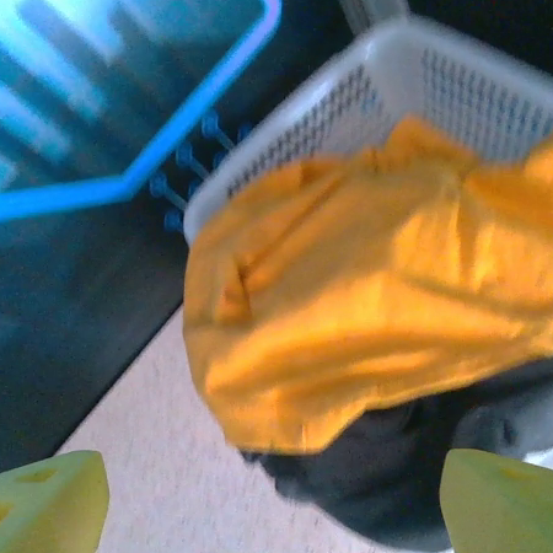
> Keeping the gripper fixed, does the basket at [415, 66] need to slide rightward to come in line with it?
No.
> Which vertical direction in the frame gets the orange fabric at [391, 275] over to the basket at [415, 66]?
up
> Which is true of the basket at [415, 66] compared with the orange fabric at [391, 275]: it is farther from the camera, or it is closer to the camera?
farther
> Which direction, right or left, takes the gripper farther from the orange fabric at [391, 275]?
left
